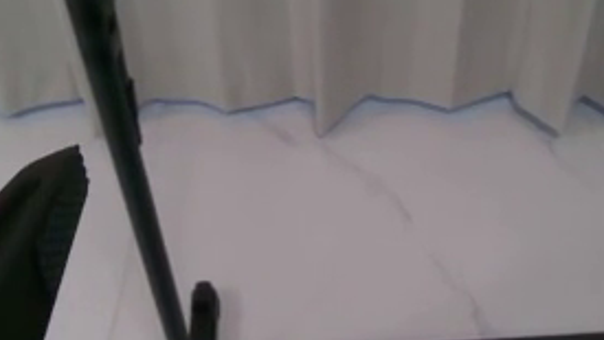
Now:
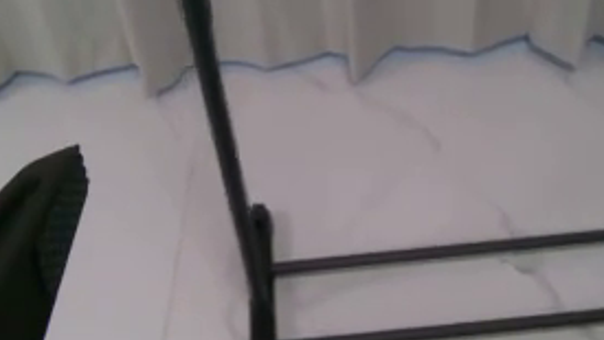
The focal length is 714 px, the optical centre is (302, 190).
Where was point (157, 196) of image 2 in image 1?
[93, 261]
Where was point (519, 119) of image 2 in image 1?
[498, 189]
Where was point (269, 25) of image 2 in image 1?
[230, 67]
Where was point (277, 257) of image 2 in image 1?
out of view
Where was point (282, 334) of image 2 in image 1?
out of view
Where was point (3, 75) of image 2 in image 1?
out of view
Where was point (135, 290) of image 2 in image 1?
out of view
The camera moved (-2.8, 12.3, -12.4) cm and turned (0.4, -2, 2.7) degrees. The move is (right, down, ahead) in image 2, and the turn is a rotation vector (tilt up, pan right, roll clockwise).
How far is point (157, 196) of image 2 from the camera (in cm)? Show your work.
In image 1: (93, 261)
Lens distortion: small
With the camera's turn undone = (93, 261) rotated by (-0.4, 2, -2.7) degrees = (123, 274)
Disparity in y = 274 - 196 = 78 px
Pixels from centre = 274 - 190 = 84 px
Depth = (focal length * move down - pixels from centre * move ahead) / disparity = (714 * 12.3 - 84 * (-12.4)) / 78 = (8782.2 - (-1041.6)) / 78 = 9823.8 / 78 = 125.9 cm
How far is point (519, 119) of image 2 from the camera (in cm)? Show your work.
In image 1: (498, 189)
Lens distortion: small
With the camera's turn undone = (498, 189) rotated by (-0.4, 2, -2.7) degrees = (525, 184)
Disparity in y = 184 - 119 = 65 px
Pixels from centre = 184 - 190 = -6 px
Depth = (focal length * move down - pixels from centre * move ahead) / disparity = (714 * 12.3 - (-6) * (-12.4)) / 65 = (8782.2 - 74.4) / 65 = 8707.8 / 65 = 134.0 cm
